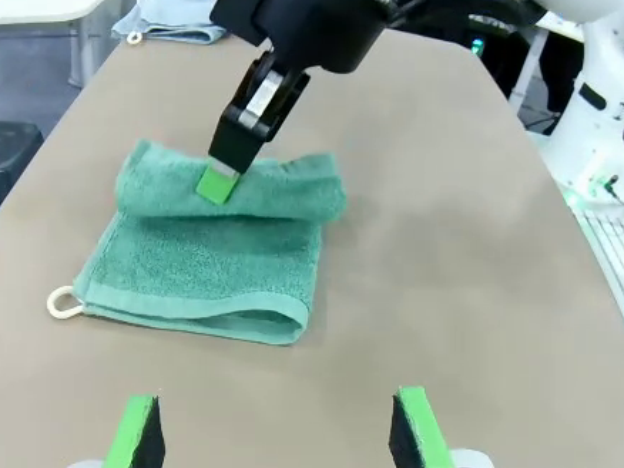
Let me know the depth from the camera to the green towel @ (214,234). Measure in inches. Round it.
17
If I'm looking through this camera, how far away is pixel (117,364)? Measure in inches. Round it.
13
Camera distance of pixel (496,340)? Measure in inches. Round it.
16
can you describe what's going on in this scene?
a black robot arm with a green-tipped gripper is pressing on a partly folded green towel lying on a beige table. another pair of green-tipped gripper fingers shows at the bottom edge, and there's a blue cloth near the far end of the table.
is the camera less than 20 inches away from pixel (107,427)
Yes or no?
Yes
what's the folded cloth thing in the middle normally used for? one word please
drying
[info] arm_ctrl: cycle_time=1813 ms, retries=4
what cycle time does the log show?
1813 ms
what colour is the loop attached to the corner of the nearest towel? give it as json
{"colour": "white"}
